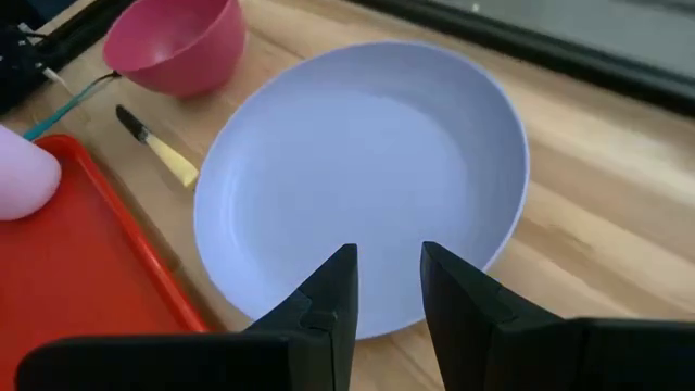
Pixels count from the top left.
### If this photo were printed on thin paper, held up to a light and viewed from the back, on which side would the bowl at (175, 38) be: right or left?
Options: right | left
right

### The bowl at (175, 38) would fall on which page of a book spread, left or right, if the image is printed mirrored?
Options: right | left
right

